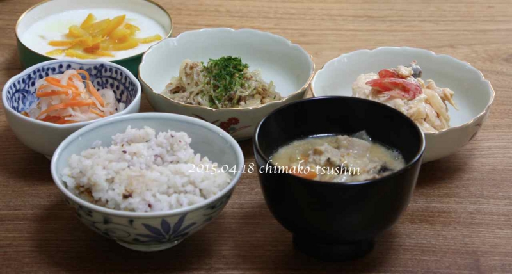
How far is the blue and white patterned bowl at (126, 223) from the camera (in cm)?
73.9
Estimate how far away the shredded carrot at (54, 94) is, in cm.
83.2
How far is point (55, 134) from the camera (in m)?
0.855
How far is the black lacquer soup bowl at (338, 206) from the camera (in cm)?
72.3
